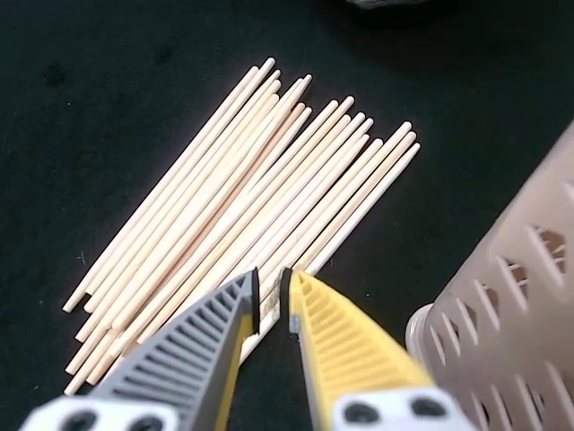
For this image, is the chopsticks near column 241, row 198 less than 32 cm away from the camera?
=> yes
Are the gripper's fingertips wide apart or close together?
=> close together
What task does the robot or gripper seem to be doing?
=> It seems to be picking up thin wooden sticks, perhaps to put them in the container with holes.
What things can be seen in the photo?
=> There is a pile of thin wooden sticks, a pale container with holes, a gripper with one grey and one yellow finger, a dark surface, and part of an unclear object at the top edge.
